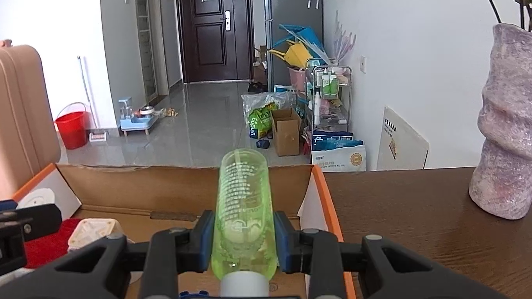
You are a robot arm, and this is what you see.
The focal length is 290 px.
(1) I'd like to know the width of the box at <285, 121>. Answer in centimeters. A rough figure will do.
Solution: 19 centimeters.
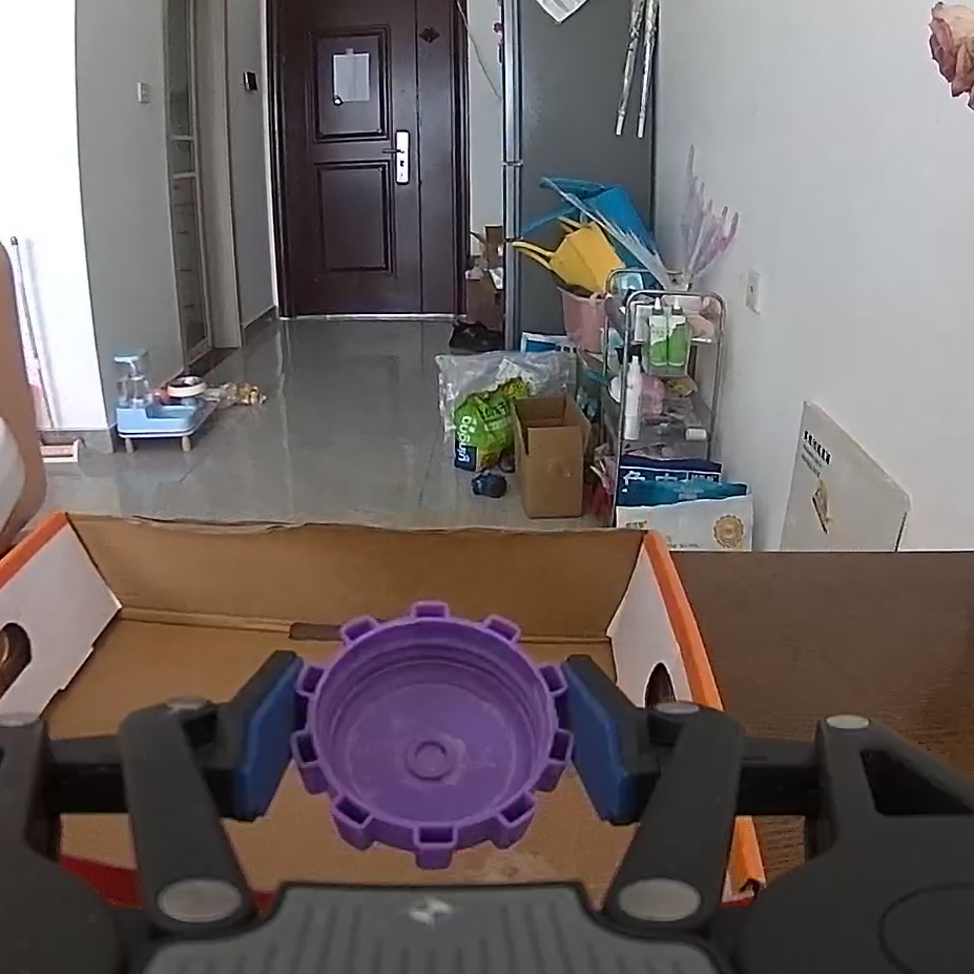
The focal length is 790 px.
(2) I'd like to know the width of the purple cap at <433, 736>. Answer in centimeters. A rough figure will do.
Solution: 5 centimeters.
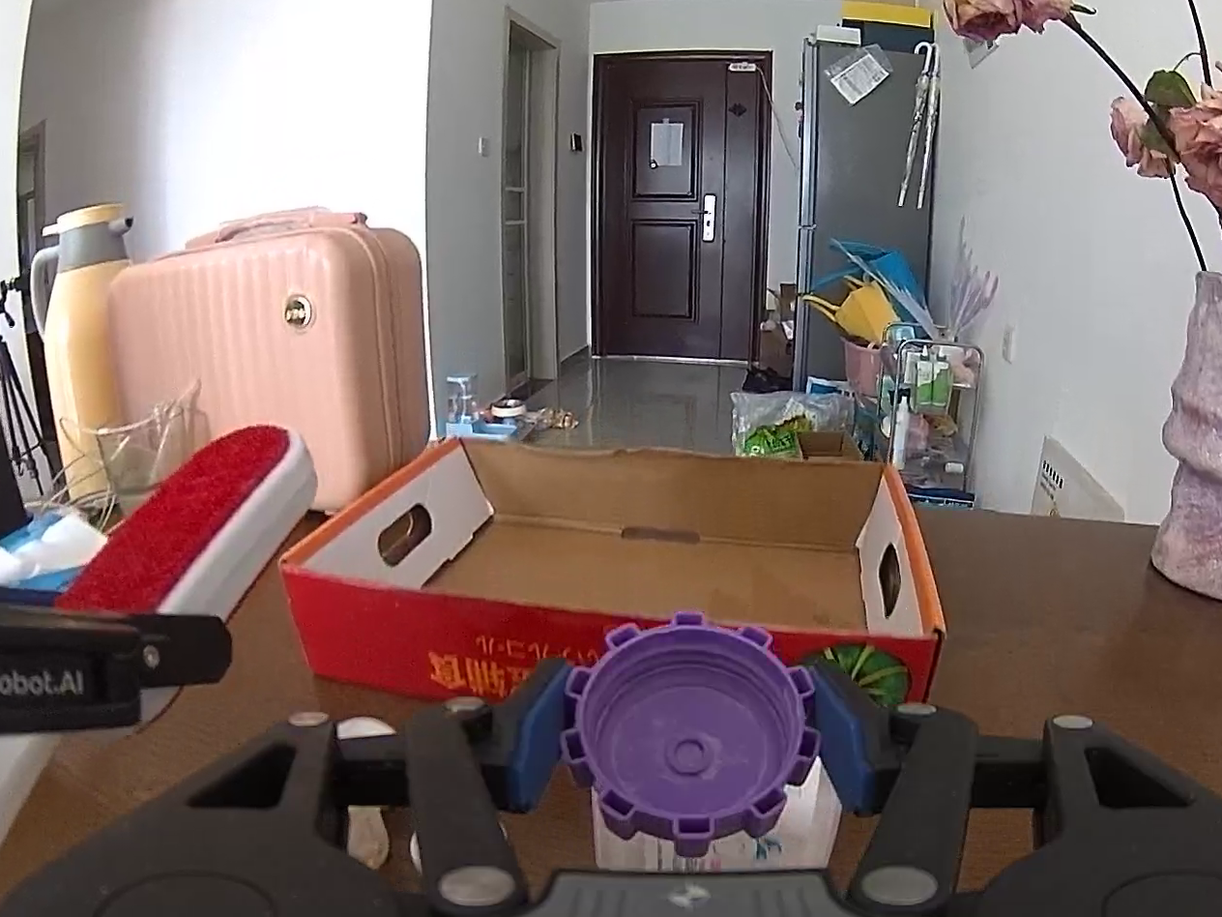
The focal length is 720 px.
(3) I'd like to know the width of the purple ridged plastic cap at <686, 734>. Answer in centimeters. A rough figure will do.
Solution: 5 centimeters.
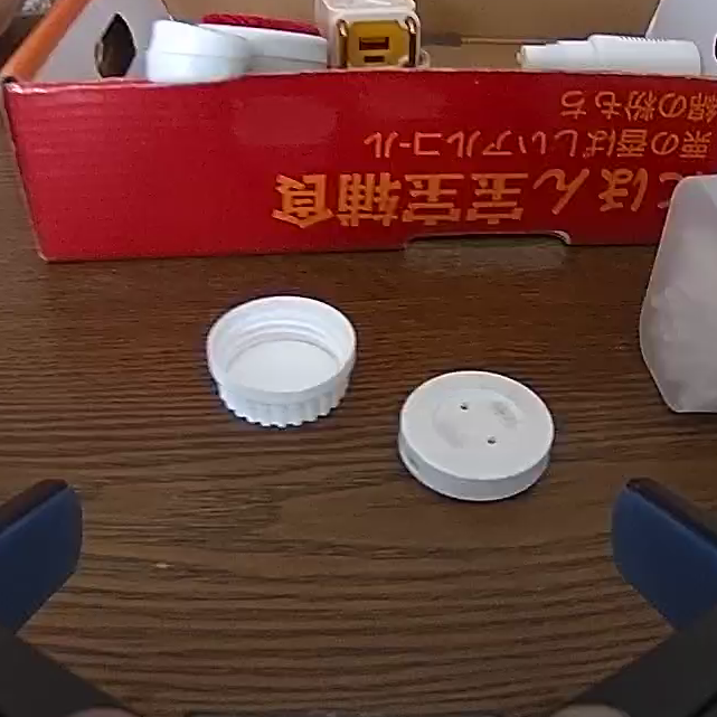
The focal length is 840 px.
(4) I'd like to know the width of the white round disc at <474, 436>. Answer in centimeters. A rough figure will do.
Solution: 4 centimeters.
